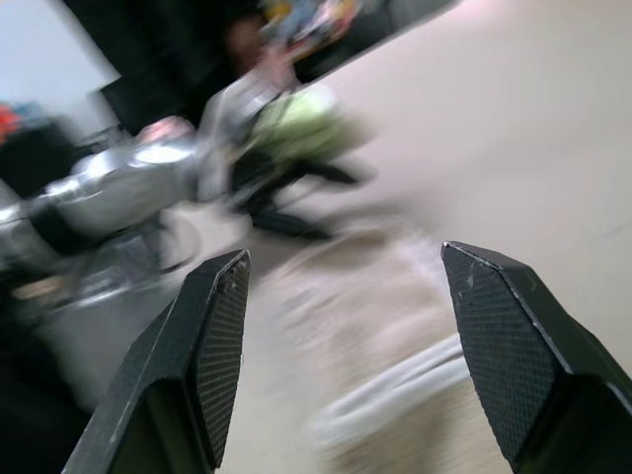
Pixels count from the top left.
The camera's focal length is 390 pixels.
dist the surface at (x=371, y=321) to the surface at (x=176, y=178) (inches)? 8 in
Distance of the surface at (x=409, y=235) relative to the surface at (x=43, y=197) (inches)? 12 in
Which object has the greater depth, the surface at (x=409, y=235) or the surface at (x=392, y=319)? the surface at (x=409, y=235)
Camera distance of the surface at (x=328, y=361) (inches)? 9 in
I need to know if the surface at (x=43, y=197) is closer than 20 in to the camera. yes
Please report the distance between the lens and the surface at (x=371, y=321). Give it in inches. 9 in
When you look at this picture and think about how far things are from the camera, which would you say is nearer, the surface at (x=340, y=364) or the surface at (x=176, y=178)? the surface at (x=340, y=364)
